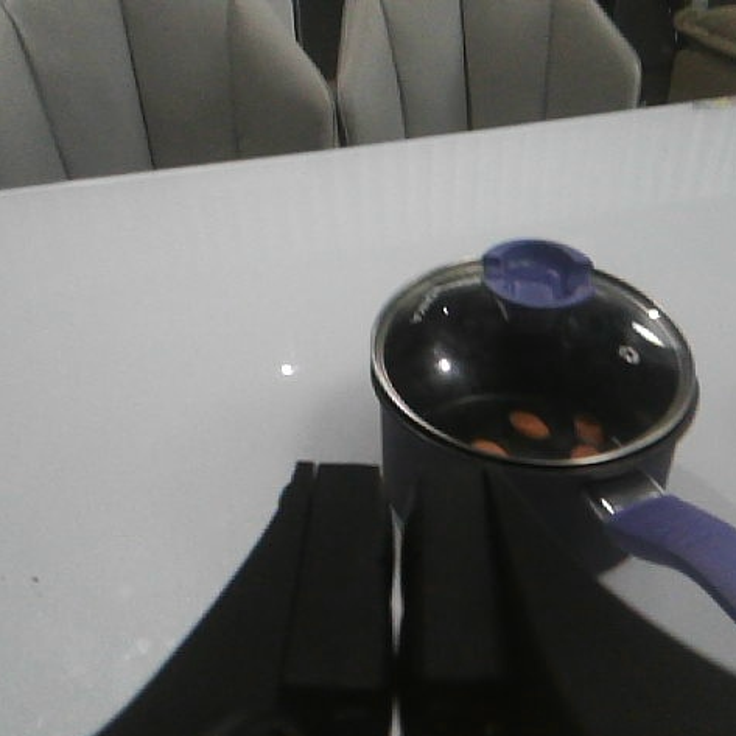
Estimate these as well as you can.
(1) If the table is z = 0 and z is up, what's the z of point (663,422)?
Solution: Point (663,422) is 3.5 inches above the table.
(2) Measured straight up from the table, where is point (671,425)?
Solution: Measured up from the table, point (671,425) is at 3.6 inches.
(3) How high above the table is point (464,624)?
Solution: Point (464,624) is 10.1 inches above the table.
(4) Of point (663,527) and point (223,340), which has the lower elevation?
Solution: The one that's lower is point (223,340).
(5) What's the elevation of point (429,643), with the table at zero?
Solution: Relative to the table, the height of point (429,643) is 10.1 inches.
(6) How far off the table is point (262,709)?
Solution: Point (262,709) is 10.4 inches above the table.
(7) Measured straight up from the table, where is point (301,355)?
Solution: Point (301,355) is 0.0 inches above the table.
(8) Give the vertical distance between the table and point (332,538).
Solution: Point (332,538) is 10.1 inches above the table.
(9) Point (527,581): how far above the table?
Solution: Point (527,581) is 10.2 inches above the table.
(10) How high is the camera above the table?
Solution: The lens's height over the table is 12.9 inches.
